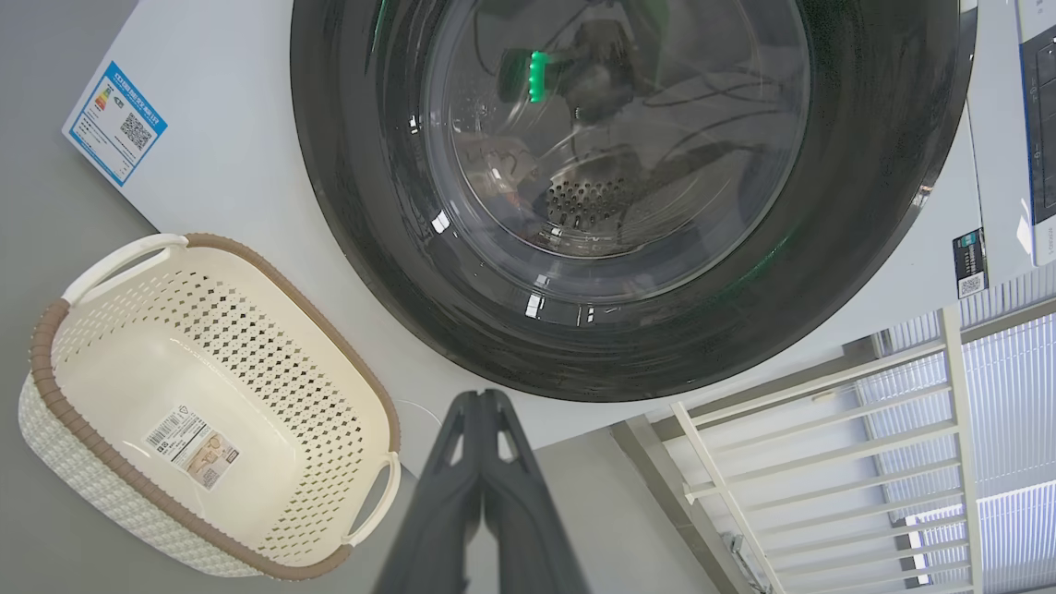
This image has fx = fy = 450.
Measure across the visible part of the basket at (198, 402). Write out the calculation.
Physical span ≈ 27.5 cm
Opposite edges: (76, 280), (348, 553)
Apparent span = √((348 - 76)² + (553 - 280)²) = 385 px
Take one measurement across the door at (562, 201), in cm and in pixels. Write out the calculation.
Physical span ≈ 43.6 cm
Opposite edges: (318, 201), (921, 201)
Apparent span = 921 - 318 = 603 px
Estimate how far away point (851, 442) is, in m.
1.408
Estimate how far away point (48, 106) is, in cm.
42.2
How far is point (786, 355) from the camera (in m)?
0.413
